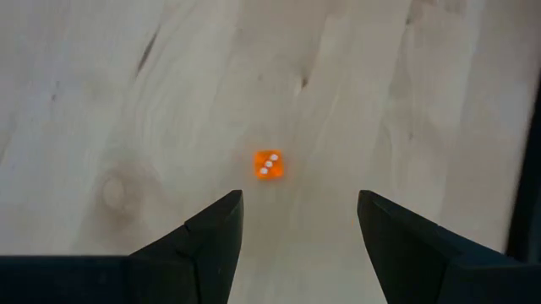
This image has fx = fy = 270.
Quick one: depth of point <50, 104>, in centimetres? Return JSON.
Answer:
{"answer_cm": 14.9}
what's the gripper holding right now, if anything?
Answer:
it isn't holding anything, the jaws are open and empty.
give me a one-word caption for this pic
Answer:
die
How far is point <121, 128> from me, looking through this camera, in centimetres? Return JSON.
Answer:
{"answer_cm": 15.3}
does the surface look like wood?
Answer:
yes, it looks like pale wood
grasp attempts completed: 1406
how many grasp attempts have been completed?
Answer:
1406 grasp attempts have been completed.
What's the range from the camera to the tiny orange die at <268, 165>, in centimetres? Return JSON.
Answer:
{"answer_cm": 15.9}
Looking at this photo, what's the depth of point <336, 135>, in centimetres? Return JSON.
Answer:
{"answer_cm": 17.0}
